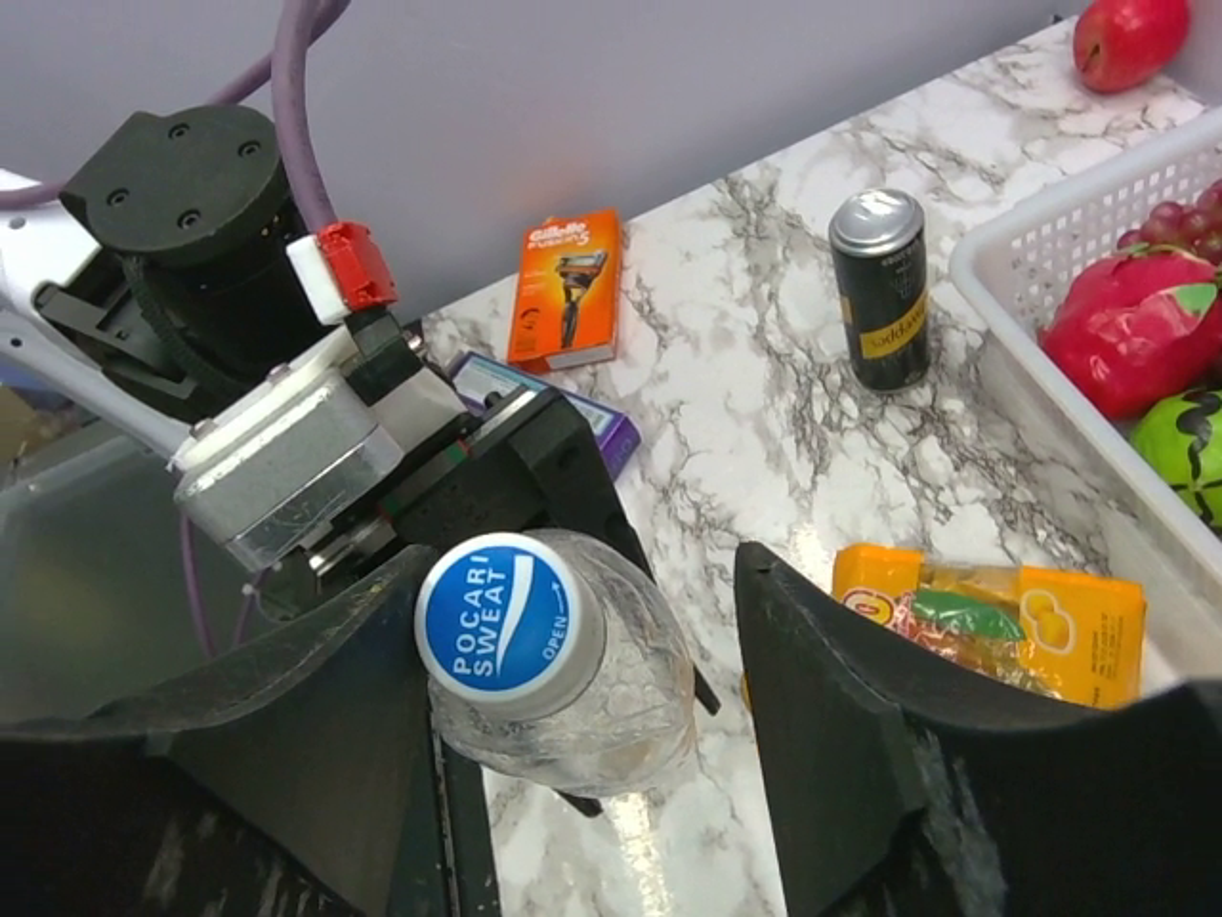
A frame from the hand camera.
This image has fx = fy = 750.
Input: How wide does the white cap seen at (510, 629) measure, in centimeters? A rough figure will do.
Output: About 3 centimeters across.
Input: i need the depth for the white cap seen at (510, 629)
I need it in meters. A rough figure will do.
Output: 0.12 meters, roughly.
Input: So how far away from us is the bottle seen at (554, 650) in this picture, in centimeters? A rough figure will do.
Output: The depth is 12 centimeters.
